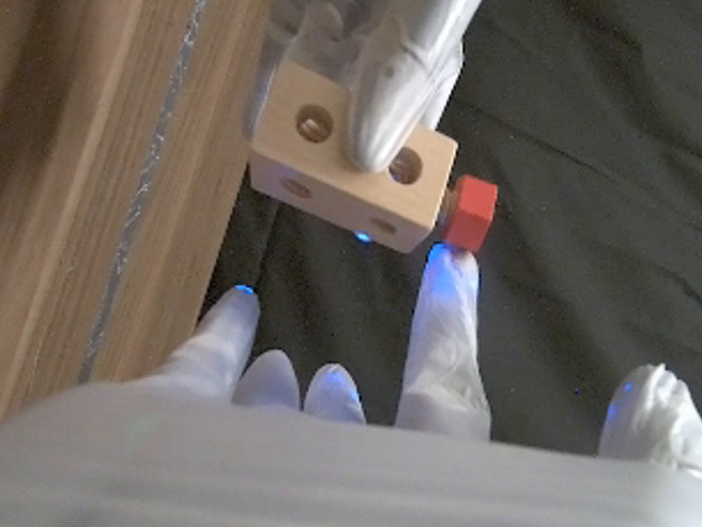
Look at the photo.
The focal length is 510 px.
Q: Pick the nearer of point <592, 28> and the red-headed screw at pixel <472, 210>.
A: The nearer one is the red-headed screw at pixel <472, 210>.
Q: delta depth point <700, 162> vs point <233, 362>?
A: Estimated 57.7 cm.
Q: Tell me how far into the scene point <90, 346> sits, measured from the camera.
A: It's about 36.6 cm away.
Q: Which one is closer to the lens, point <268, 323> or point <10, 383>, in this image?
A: Point <10, 383> is closer.
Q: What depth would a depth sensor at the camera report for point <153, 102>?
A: Roughly 36.3 cm from the viewpoint.
